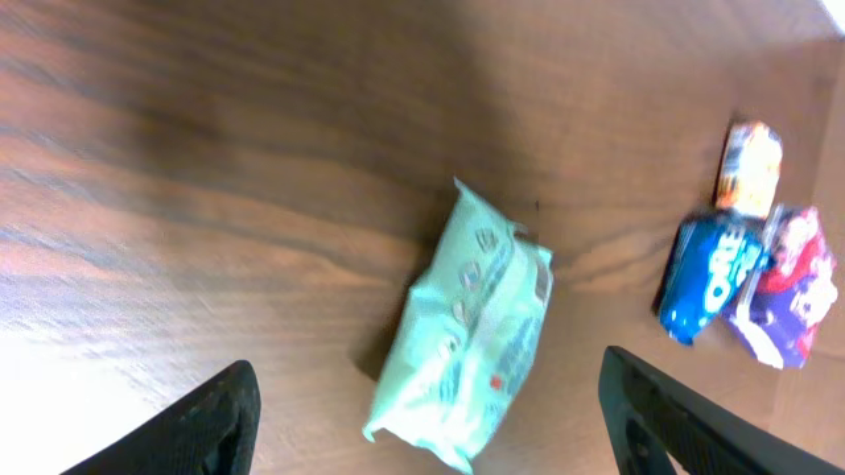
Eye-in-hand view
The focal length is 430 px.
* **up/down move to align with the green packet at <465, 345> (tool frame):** Down 51 mm.
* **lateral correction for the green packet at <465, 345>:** Right 20 mm.
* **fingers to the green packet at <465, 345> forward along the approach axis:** 80 mm.
